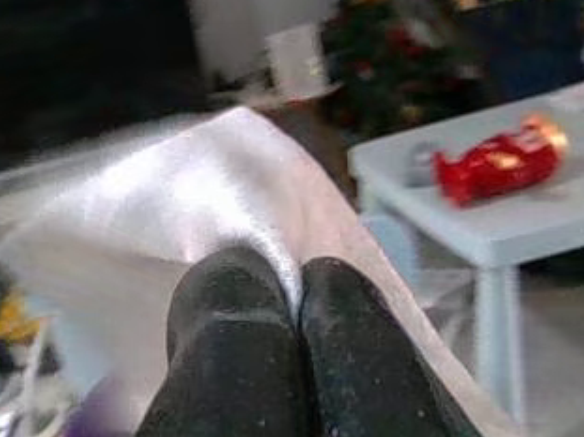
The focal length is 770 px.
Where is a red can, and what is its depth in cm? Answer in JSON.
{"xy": [498, 158], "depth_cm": 105.2}
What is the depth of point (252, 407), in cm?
6.3
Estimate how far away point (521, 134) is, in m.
1.081
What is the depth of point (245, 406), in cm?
6.3
